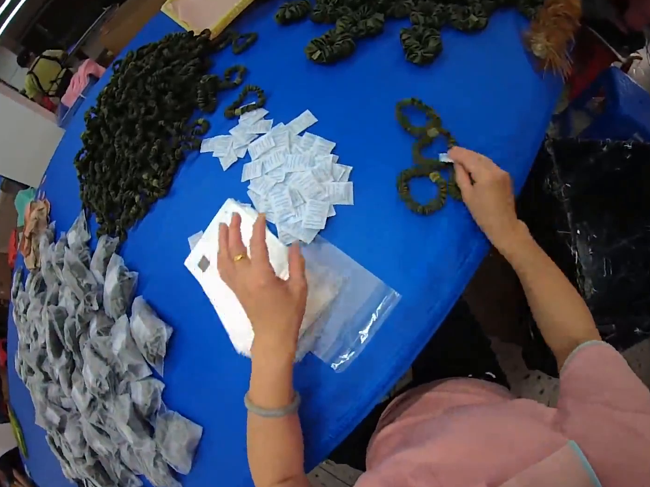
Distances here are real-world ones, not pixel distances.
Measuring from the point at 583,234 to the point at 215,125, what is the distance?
1092 millimetres

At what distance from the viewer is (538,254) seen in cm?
30.0

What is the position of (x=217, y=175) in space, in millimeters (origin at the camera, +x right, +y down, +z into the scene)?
(-196, -126, 486)

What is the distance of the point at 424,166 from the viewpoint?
387mm

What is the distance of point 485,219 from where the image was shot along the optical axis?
0.32 m

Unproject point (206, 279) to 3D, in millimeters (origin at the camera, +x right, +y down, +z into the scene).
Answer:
(-195, 58, 442)

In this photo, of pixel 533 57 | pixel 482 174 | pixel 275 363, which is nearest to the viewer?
pixel 275 363

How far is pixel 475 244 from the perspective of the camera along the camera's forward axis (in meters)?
0.36

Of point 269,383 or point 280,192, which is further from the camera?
point 280,192

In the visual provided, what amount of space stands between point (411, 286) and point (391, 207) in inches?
4.48

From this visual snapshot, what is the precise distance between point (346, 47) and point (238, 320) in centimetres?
51.9

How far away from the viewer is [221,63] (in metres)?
0.55

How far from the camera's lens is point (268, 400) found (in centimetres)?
28.9

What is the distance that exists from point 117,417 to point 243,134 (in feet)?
1.99

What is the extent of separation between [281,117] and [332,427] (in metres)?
0.52

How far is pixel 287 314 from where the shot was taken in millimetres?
292

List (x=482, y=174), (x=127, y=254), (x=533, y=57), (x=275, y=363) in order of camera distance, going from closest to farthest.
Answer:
1. (x=275, y=363)
2. (x=482, y=174)
3. (x=533, y=57)
4. (x=127, y=254)

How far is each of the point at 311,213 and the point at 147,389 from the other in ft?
1.48

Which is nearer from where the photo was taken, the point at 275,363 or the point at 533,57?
the point at 275,363

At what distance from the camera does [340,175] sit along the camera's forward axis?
1.354 feet

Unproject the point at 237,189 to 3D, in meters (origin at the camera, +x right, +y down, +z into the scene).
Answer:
(-0.150, -0.093, 0.468)

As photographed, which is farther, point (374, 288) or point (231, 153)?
point (231, 153)

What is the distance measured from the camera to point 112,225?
0.53 m
